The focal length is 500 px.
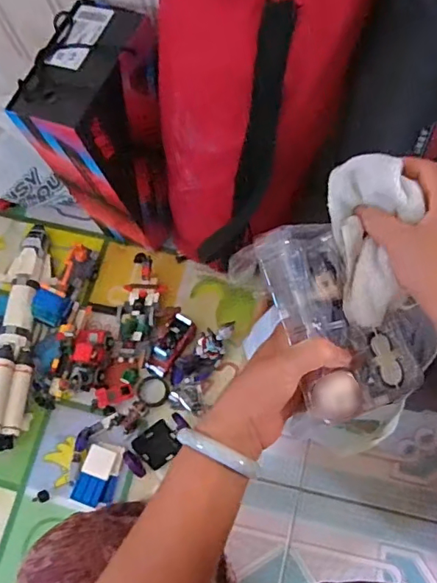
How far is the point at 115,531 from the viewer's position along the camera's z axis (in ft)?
1.36

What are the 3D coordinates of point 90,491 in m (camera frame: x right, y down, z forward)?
(-0.215, 0.337, 0.829)

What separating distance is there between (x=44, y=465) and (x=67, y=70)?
2.039ft

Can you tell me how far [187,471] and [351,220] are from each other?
24.8 cm

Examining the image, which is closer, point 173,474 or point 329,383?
point 173,474

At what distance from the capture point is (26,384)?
885 mm

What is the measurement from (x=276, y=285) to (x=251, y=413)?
10.6 centimetres

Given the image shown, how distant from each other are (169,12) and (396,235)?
345 millimetres

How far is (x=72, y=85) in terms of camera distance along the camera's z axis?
0.74 m

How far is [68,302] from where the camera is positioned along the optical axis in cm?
94.4

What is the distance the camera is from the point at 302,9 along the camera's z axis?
1.539ft

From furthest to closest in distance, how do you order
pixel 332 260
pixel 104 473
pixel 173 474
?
pixel 104 473 → pixel 332 260 → pixel 173 474

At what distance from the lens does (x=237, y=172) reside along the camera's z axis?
0.69m

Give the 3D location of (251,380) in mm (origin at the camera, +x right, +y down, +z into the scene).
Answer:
(27, 72, 399)

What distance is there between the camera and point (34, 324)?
0.95 metres

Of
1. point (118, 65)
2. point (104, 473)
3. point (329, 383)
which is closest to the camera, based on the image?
point (329, 383)

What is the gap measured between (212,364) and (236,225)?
0.25 metres

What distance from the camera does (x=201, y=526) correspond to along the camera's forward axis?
360 mm

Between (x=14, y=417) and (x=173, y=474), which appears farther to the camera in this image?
(x=14, y=417)

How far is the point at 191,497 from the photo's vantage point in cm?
36.4

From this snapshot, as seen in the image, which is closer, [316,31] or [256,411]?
[256,411]

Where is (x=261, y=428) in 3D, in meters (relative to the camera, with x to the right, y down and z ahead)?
(0.035, 0.111, 0.394)

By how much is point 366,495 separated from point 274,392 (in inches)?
20.71
